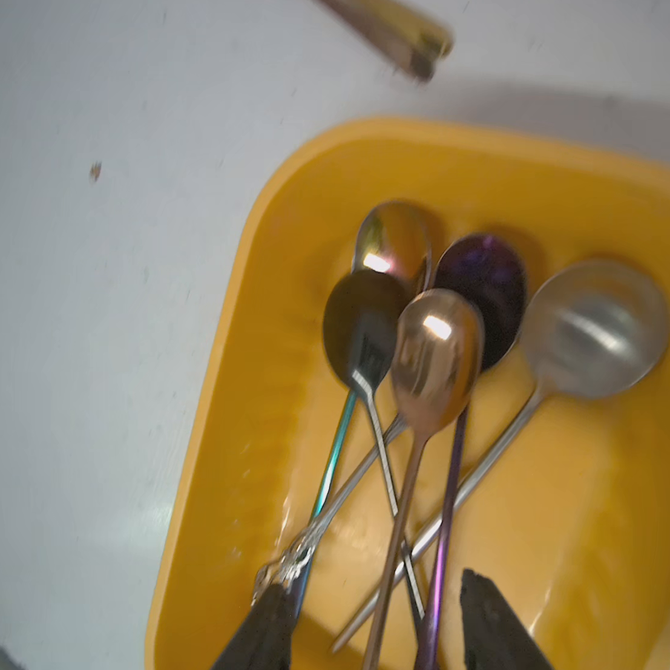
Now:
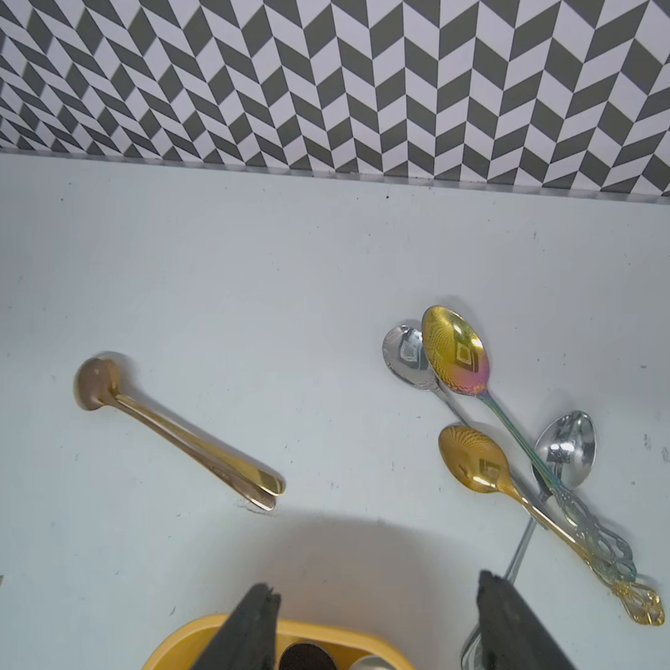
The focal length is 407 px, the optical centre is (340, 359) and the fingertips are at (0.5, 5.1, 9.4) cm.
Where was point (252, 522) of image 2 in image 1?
[395, 98]
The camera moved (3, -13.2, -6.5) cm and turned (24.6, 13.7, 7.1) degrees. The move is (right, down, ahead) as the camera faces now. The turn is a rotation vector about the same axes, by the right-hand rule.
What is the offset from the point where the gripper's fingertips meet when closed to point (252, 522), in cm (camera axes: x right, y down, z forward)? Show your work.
Match in image 1: (395, 98)
Lens distortion: small, but non-square pixels can throw off triangulation
Estimated depth ≈ 29.2 cm
Right of the camera ≈ -6.4 cm
Down from the camera ≈ 10.9 cm
Offset = (right, down, depth) - fingertips = (-6.4, 10.9, 29.2) - (0.5, 5.1, 9.4) = (-6.9, 5.8, 19.8) cm
Between the fingers? no
